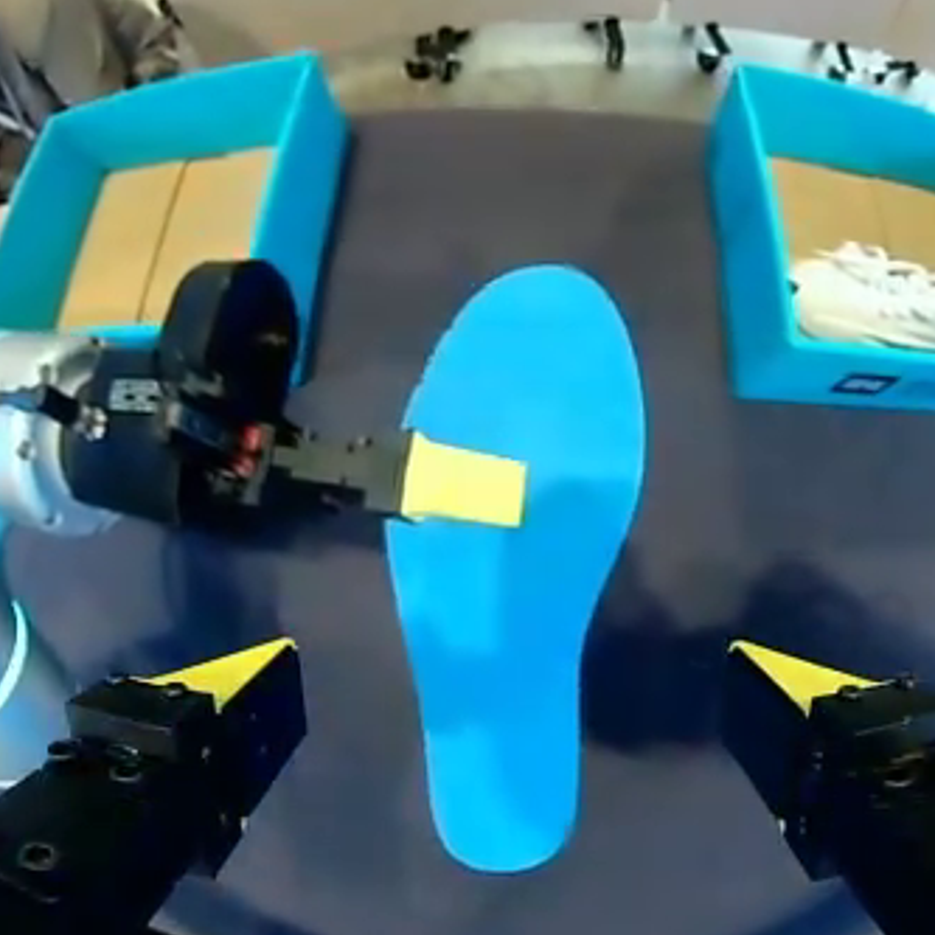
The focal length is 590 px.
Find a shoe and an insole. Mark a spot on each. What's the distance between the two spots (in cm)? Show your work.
Shoe: pixel (852, 293), depth ≈ 46.7 cm
Insole: pixel (526, 380), depth ≈ 21.8 cm
Offset in the image plane ≈ 32.4 cm
Depth offset = 46.7 - 21.8 = 24.9 cm
Total distance = sqrt(offset in the image plane^2 + depth offset^2) = sqrt(32.4^2 + 24.9^2) = 40.9 cm
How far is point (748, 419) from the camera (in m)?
0.522
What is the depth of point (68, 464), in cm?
18.9
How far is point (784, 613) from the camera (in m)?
0.484
